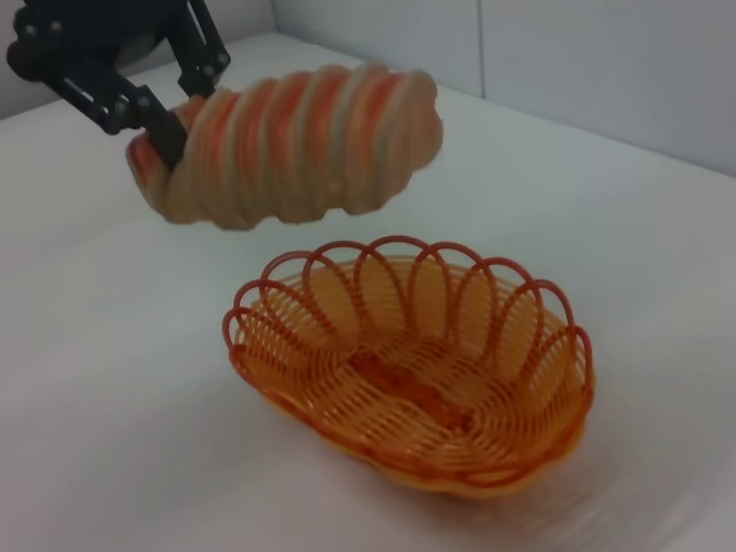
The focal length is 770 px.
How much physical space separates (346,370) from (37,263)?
287 mm

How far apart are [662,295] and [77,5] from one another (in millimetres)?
322

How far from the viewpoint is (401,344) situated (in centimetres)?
40.9

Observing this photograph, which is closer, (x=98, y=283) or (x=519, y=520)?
(x=519, y=520)

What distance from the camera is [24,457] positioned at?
1.289ft

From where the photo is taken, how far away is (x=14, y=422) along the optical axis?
416mm

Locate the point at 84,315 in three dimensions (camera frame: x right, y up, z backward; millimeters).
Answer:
(-180, -25, -494)

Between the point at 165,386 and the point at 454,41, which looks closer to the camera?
the point at 165,386

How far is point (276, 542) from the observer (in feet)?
1.071

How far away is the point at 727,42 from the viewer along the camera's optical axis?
477 millimetres

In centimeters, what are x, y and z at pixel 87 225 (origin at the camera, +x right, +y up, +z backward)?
(-21.8, 4.0, -60.3)

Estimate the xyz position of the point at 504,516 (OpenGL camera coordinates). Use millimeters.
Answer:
(56, -99, -320)

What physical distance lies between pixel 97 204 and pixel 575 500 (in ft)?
1.503

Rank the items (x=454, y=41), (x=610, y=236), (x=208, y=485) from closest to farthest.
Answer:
(x=208, y=485), (x=610, y=236), (x=454, y=41)

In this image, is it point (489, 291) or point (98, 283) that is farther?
point (98, 283)

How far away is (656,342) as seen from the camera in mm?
393

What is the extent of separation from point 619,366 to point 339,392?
0.138 meters

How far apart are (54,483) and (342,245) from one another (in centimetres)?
19.1

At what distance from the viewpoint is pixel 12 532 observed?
35.3cm

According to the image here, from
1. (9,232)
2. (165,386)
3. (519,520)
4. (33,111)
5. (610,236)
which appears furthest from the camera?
(33,111)

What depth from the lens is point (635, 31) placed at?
52.8 centimetres

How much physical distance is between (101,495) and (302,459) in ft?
0.312

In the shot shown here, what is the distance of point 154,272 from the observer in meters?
0.528
